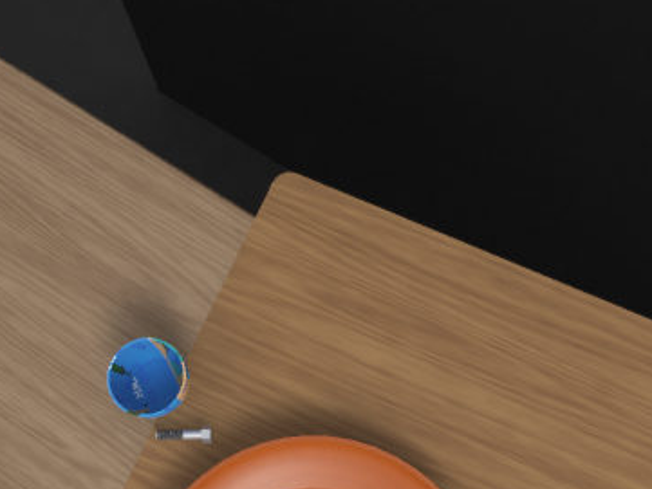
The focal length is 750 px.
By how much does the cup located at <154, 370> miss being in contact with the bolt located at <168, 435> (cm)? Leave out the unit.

1.0

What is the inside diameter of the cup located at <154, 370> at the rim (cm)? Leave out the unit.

4.3

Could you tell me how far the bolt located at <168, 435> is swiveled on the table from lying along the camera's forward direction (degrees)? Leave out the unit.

85

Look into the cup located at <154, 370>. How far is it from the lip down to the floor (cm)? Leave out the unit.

3.5

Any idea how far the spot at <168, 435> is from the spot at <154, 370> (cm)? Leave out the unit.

4.2

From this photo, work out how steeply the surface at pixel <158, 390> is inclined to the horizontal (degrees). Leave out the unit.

0

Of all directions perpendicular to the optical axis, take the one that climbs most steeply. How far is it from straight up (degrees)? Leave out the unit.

73

